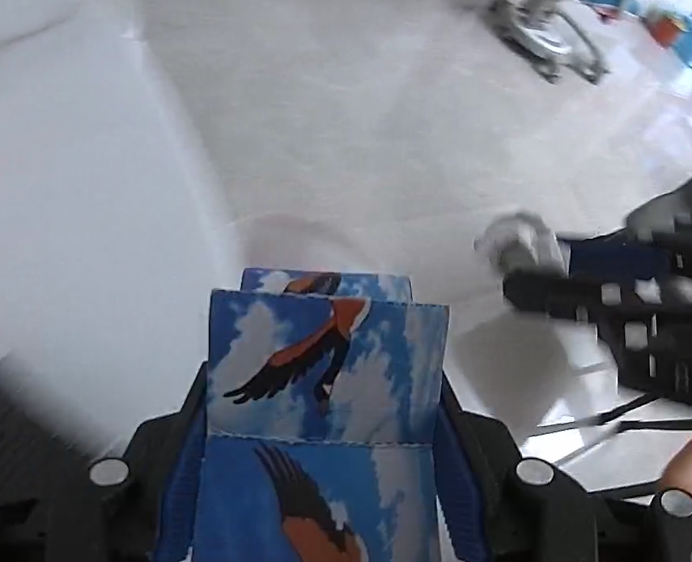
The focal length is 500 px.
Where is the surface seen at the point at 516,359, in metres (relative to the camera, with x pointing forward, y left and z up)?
(1.280, -0.462, -0.212)

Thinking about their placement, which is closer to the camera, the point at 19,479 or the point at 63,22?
the point at 19,479

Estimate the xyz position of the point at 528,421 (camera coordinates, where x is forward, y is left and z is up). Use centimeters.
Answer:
(120.9, -47.9, -36.9)

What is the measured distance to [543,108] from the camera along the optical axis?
1.875 metres

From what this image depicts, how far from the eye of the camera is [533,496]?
0.071m

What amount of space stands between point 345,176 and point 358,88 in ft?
1.273

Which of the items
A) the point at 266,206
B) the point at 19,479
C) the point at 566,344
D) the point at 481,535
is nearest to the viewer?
the point at 481,535

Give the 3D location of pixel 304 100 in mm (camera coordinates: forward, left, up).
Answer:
(1413, 120, 540)

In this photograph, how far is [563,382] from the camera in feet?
4.277

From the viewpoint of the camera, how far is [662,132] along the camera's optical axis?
230.5 centimetres

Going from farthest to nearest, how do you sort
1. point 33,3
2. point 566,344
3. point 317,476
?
point 566,344 > point 33,3 > point 317,476

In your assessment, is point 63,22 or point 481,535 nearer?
point 481,535

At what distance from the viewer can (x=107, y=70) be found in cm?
31.5

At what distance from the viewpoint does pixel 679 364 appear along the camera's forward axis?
11.2 centimetres

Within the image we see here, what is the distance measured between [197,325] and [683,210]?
4.249ft

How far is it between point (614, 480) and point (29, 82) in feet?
5.203

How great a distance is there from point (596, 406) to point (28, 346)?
4.793ft

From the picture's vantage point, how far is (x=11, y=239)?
0.794 feet

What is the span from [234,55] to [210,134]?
1.157 ft

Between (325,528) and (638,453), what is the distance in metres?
1.618

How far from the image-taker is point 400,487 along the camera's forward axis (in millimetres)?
98

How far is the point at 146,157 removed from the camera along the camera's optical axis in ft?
0.971

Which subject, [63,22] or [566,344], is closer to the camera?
[63,22]
